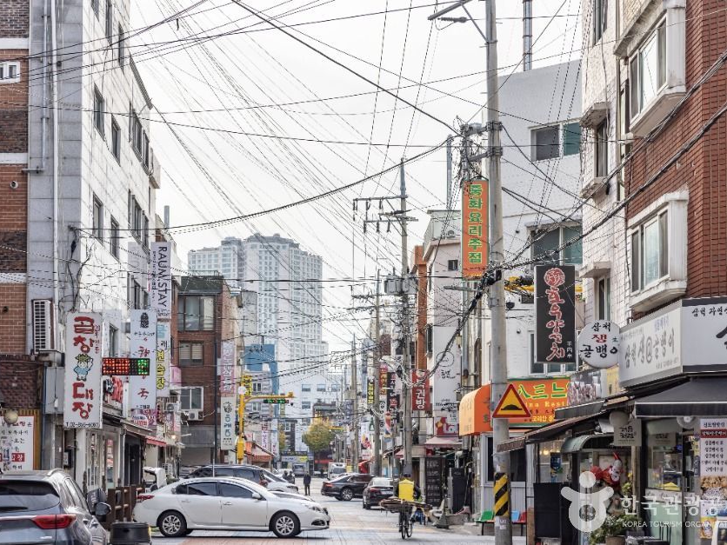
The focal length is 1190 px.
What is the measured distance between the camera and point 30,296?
33.8m

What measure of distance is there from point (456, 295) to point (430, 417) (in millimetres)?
6579

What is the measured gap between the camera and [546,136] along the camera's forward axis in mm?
42026

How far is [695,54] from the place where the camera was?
1915 cm

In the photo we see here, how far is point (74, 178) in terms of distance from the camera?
34.8 m

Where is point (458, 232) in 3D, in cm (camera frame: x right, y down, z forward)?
(513, -216, 6432)

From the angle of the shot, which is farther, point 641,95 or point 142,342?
point 142,342

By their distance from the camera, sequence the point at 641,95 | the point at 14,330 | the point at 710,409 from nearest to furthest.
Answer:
1. the point at 710,409
2. the point at 641,95
3. the point at 14,330

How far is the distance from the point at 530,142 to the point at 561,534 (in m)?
20.7

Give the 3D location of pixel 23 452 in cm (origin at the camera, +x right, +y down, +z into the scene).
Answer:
(-875, 463, 3053)

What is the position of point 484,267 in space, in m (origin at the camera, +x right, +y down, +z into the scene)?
(3.52, -0.15, 34.64)

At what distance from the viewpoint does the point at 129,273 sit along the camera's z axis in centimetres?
4442

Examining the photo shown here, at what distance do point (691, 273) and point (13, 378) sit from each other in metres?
19.4

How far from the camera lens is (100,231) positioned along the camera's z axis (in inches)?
1523

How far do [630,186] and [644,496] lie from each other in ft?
19.7

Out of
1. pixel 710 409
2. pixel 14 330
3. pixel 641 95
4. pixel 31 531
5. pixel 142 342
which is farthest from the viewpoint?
pixel 142 342

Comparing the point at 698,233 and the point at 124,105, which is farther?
the point at 124,105

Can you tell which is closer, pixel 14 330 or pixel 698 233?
pixel 698 233

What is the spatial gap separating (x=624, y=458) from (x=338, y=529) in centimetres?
1523

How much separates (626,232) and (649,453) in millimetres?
4331

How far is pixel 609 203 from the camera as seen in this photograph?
25.9m

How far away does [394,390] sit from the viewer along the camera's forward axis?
78.2 metres

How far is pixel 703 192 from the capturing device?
18524 millimetres
